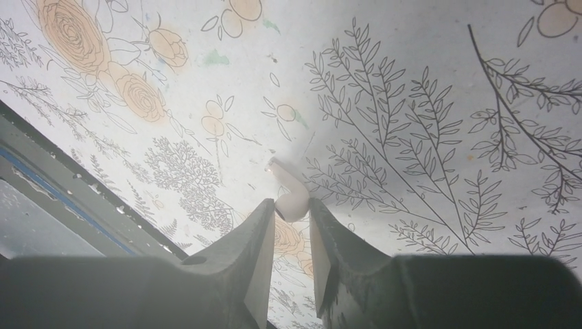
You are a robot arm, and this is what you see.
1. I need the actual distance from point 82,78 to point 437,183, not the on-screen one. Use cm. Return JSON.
{"value_cm": 18.6}
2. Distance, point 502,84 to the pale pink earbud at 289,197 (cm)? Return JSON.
{"value_cm": 9.7}
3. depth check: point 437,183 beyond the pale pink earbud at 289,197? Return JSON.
{"value": false}
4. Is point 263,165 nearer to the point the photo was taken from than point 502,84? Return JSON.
{"value": false}
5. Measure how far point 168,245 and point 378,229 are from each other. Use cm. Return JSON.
{"value_cm": 19.0}
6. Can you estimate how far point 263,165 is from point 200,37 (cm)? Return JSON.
{"value_cm": 6.4}
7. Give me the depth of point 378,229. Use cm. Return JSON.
{"value_cm": 14.7}
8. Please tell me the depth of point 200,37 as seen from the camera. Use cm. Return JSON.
{"value_cm": 11.7}
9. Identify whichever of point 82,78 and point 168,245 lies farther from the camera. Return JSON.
{"value": "point 168,245"}
